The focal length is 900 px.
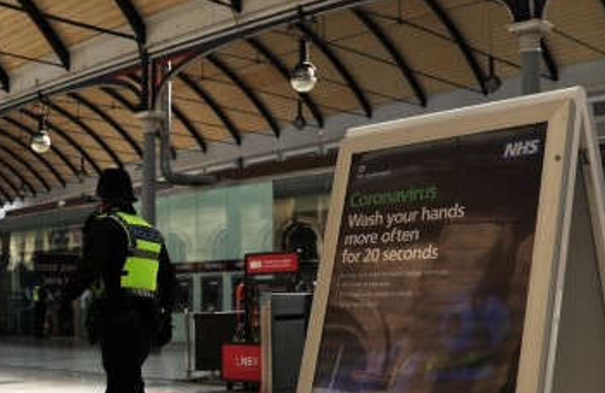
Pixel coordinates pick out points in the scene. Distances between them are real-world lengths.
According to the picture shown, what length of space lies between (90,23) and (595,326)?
18.6 m

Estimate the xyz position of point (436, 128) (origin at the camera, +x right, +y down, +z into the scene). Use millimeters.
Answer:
(384, -193, 2717)

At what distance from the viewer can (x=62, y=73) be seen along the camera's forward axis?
21604 millimetres

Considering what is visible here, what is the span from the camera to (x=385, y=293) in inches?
104

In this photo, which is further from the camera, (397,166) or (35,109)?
(35,109)

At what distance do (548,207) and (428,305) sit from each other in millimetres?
407

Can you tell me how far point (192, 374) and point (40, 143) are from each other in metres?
8.30

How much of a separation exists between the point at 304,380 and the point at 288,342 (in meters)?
7.96

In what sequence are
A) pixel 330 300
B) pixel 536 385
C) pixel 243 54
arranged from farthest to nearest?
pixel 243 54
pixel 330 300
pixel 536 385

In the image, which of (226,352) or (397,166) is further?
(226,352)

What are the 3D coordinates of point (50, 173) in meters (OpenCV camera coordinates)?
(-11.38, -1.08, 39.81)

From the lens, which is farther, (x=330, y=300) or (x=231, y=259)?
(x=231, y=259)

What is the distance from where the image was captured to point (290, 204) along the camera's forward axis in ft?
69.6

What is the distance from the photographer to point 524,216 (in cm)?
246

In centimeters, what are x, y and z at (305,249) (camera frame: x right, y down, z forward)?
(6, 122, 2065)

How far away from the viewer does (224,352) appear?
36.8ft

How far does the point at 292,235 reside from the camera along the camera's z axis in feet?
69.2

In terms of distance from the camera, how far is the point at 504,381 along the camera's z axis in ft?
7.62

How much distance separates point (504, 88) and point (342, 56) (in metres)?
4.51

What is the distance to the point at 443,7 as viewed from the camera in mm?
22685

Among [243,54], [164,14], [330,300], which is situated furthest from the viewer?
[243,54]

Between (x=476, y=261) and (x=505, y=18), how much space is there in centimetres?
2098

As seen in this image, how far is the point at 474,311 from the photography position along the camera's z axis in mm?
2445
